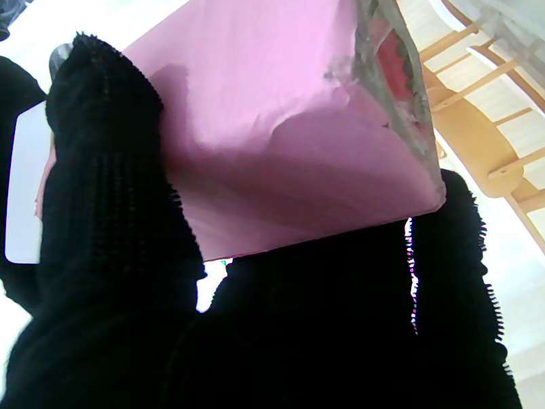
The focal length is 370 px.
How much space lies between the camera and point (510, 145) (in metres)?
0.40

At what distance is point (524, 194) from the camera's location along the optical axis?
1.217 ft

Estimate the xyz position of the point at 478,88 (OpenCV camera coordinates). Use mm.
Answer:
(260, -146, 450)

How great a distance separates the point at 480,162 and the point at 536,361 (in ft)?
0.68

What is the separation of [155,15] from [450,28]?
64.0cm

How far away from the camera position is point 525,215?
0.36m

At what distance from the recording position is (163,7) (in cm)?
85.2

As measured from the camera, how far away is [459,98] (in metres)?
0.45

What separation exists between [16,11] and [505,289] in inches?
17.10

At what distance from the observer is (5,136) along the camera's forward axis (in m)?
0.21

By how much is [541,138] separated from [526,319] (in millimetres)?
201

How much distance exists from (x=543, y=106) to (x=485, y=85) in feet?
0.23

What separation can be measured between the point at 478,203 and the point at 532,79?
0.17 metres

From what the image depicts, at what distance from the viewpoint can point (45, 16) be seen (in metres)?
1.06

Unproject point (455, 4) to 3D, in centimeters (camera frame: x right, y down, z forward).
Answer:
(25.9, -28.2, 50.7)

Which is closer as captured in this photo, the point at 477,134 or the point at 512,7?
the point at 512,7

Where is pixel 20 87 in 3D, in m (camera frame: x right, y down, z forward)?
(-0.146, -0.068, 0.224)

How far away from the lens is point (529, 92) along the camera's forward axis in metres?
0.42

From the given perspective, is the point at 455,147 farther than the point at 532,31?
Yes

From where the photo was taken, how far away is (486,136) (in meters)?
0.41
